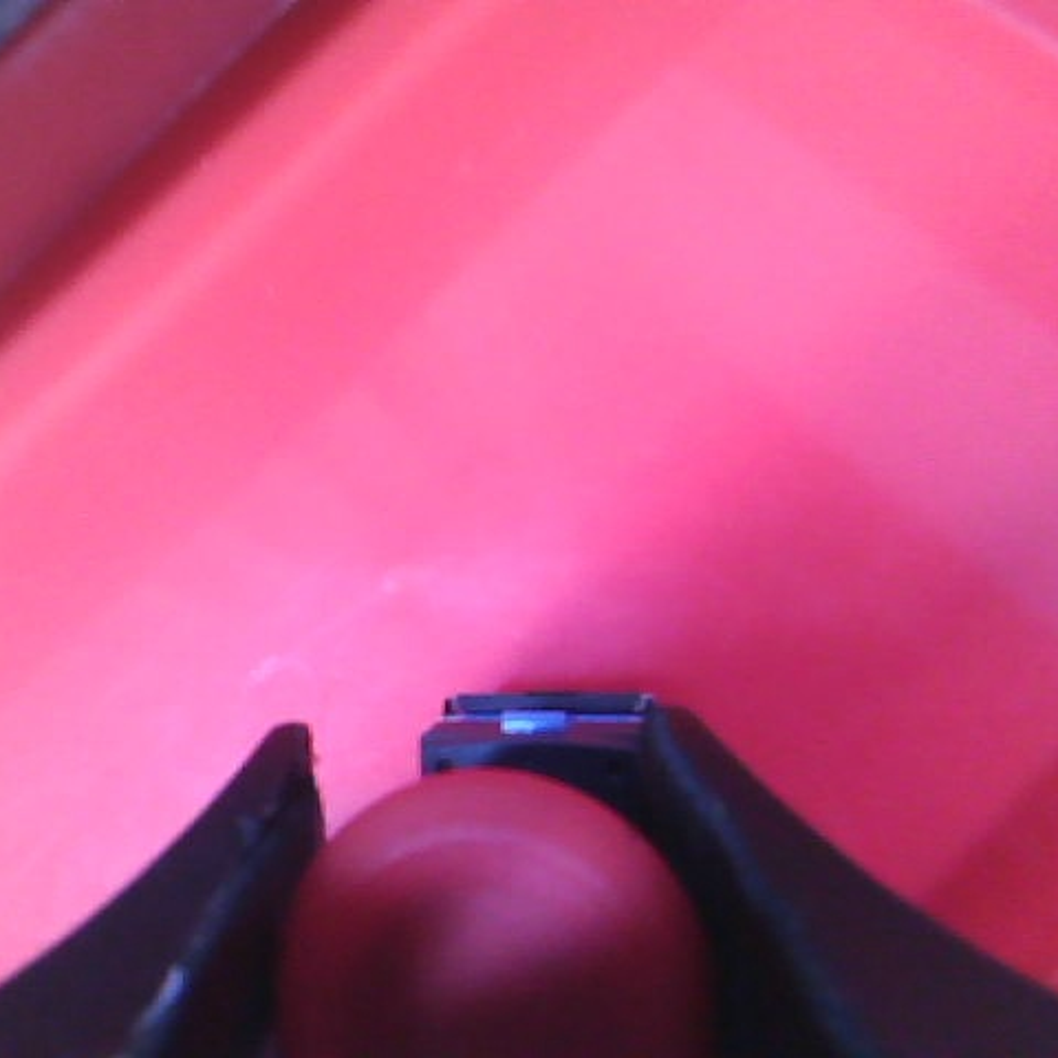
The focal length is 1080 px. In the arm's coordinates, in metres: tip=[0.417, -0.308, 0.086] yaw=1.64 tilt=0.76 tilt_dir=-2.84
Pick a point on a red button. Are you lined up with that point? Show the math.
Red button: pixel (510, 918)
Where the gripper would land if it went straight down: (497, 801)
Offset right in the picture ~ 0.007 m
Offset up in the picture ~ -0.012 m
Picture right, in the arm's axes = (cos(yaw), sin(yaw)) = (cos(1.64), sin(1.64)) = (-0.069, 0.998)
Picture up, in the arm's axes = (-sin(yaw), cos(yaw)) = (-0.998, -0.069)
Move = offset right * picture right + offset up * picture up = 0.007 * (-0.069, 0.998) + (-0.012) * (-0.998, -0.069) = (0.011, 0.008) m
New position = tip + move = (0.417, -0.308) + (0.011, 0.008) = (0.428, -0.300) m
Distance to move = sqrt(0.011**2 + 0.008**2) = 0.014 m
Lined up (within 0.02 m)? 0.014 < 0.02, so yes
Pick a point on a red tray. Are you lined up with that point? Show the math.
Red tray: pixel (653, 331)
Where the gripper would land if it went straight down: (497, 801)
Offset right in the picture ~ 0.019 m
Offset up in the picture ~ 0.083 m
Picture right, in the arm's axes = (cos(yaw), sin(yaw)) = (cos(1.64), sin(1.64)) = (-0.069, 0.998)
Picture up, in the arm's axes = (-sin(yaw), cos(yaw)) = (-0.998, -0.069)
Move = offset right * picture right + offset up * picture up = 0.019 * (-0.069, 0.998) + 0.083 * (-0.998, -0.069) = (-0.084, 0.013) m
New position = tip + move = (0.417, -0.308) + (-0.084, 0.013) = (0.333, -0.295) m
Distance to move = sqrt((-0.084)**2 + 0.013**2) = 0.085 m
Lined up (within 0.02 m)? 0.085 >= 0.02, so no
